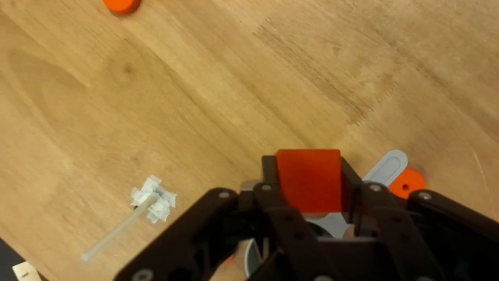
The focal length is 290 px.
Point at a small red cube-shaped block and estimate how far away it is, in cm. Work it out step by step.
Position in the image: (309, 181)
Edges: (308, 149), (308, 213)
Apparent span = 213 - 149 = 64 px
Physical span ≈ 3.3 cm
Distance = focal length · physical span / apparent span = 290 · 3.3 / 64 = 15.0 cm
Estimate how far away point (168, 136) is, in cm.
30.2
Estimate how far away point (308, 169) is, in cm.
14.7
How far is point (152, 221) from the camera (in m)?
0.32
